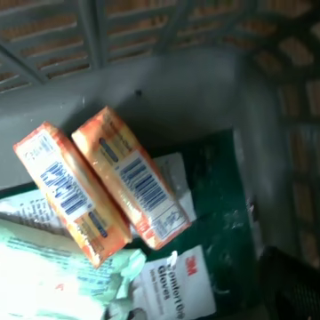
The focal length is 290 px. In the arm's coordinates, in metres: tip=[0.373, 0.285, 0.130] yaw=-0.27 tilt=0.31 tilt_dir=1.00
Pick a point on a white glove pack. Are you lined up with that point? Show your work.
White glove pack: at (179, 276)
Going straight down, the gripper lands at: (110, 210)
Error right in the picture ~ 0.052 m
Error up in the picture ~ -0.068 m
Picture right, in the arm's axes = (cos(yaw), sin(yaw)) = (cos(-0.27), sin(-0.27)) = (0.964, -0.267)
Picture up, in the arm's axes = (-sin(yaw), cos(yaw)) = (0.267, 0.964)
Move = error right * picture right + error up * picture up = 0.052 * (0.964, -0.267) + (-0.068) * (0.267, 0.964) = (0.032, -0.079) m
Goal = tip + move = (0.373, 0.285) + (0.032, -0.079) = (0.405, 0.206) m
Length of the move = sqrt(0.032**2 + (-0.079)**2) = 0.085 m
Lined up (within 0.02 m)? 0.085 >= 0.02, so no
